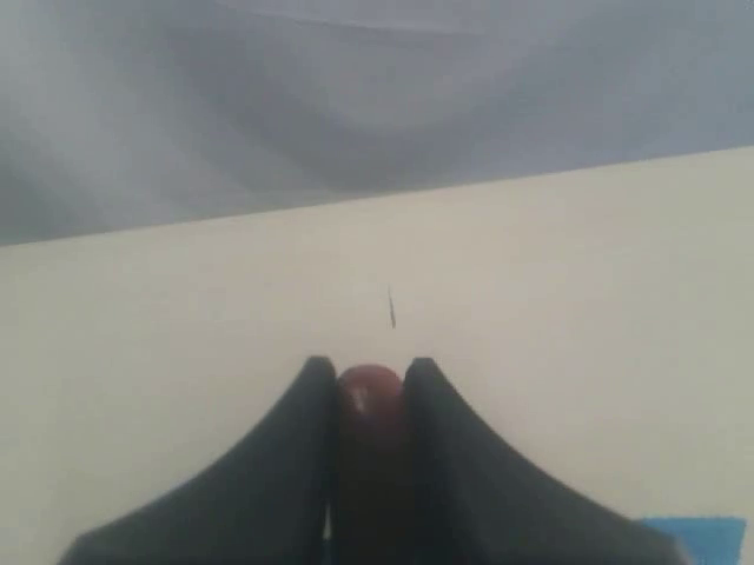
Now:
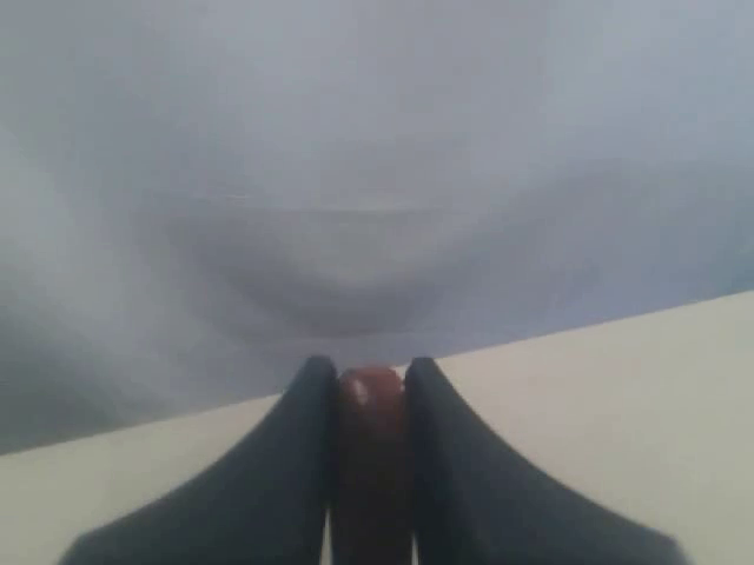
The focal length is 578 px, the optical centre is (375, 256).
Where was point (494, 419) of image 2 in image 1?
[567, 250]
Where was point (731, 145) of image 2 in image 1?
out of view
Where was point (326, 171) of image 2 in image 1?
out of view
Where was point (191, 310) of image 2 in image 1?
[191, 142]
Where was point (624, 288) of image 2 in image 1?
[684, 148]
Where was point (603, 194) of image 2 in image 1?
[685, 22]
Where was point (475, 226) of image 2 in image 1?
[528, 55]
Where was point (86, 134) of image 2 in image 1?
out of view
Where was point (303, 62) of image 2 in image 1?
out of view
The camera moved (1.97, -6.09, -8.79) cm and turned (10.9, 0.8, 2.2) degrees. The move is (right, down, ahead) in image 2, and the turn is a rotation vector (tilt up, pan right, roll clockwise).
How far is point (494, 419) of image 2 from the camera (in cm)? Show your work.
Same point in image 1: (567, 250)
Lens distortion: small
Corrected for the turn = (567, 250) rotated by (-10.9, -0.8, -2.2) degrees = (563, 353)
Disparity in x = 563 - 494 = 69 px
Pixels from centre = 563 - 375 = 188 px
Depth = (focal length * move right - pixels from centre * move ahead) / disparity = (578 * 1.97 - 188 * (-8.79)) / 69 = (1138.66 - (-1652.52)) / 69 = 2791.18 / 69 = 40.5 cm
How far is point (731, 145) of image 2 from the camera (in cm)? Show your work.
Same point in image 1: out of view, so can't triangulate
Estimated depth ~ 76.4 cm
